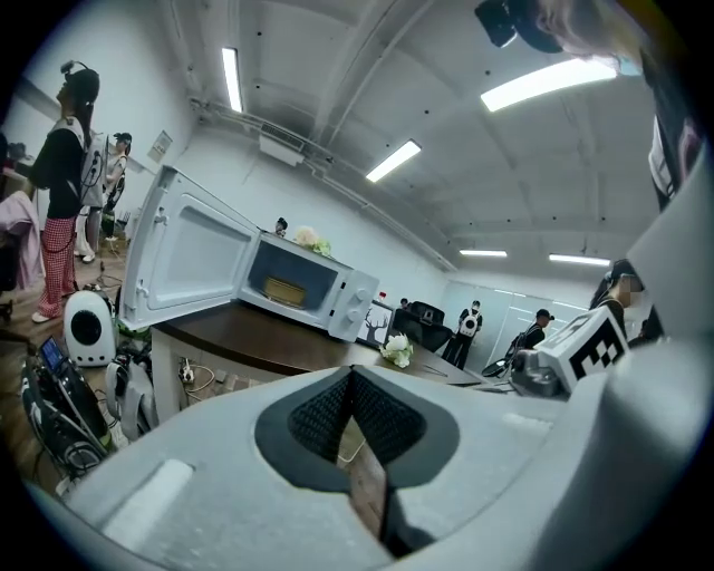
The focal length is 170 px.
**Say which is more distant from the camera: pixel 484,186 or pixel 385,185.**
Pixel 385,185.

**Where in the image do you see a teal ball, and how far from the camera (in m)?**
Not in the image.

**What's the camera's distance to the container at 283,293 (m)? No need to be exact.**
0.6 metres.

